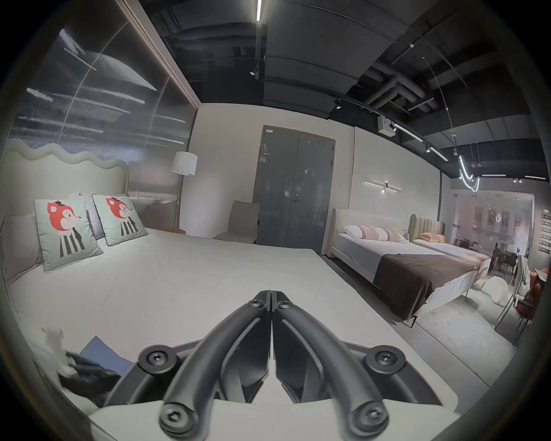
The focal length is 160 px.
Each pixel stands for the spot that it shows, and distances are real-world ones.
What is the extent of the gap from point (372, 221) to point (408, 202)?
1496 mm

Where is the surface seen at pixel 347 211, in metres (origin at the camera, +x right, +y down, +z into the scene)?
(1.360, -0.191, 2.910)

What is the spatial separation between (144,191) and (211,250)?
1.483 m

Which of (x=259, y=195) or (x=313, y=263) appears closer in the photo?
(x=313, y=263)

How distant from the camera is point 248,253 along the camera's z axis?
112.4 centimetres

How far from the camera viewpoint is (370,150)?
9.737 ft

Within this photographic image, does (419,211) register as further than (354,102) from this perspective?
Yes

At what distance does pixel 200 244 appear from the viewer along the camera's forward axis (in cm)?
112.0

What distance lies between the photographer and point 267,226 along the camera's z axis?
2966 millimetres

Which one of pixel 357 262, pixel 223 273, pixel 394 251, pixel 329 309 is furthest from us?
pixel 357 262

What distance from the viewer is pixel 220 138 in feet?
8.762

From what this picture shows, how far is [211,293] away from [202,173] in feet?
8.694

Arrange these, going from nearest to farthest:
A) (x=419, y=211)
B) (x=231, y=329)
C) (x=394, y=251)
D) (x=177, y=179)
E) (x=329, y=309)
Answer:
(x=231, y=329) < (x=329, y=309) < (x=394, y=251) < (x=177, y=179) < (x=419, y=211)

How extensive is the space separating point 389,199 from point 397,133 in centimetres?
183.3

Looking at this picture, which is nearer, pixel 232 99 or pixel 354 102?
pixel 354 102

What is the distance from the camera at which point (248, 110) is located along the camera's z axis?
265.5cm

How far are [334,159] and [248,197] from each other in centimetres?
183.4

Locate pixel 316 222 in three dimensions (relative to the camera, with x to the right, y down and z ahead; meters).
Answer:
(0.779, 0.028, 3.072)

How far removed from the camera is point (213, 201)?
277.0 cm

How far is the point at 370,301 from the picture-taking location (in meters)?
1.408

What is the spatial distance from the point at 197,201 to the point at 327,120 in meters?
3.020

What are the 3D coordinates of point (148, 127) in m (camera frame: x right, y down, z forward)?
(-1.591, -1.169, 1.400)

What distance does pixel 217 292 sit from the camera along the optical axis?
1.911 feet
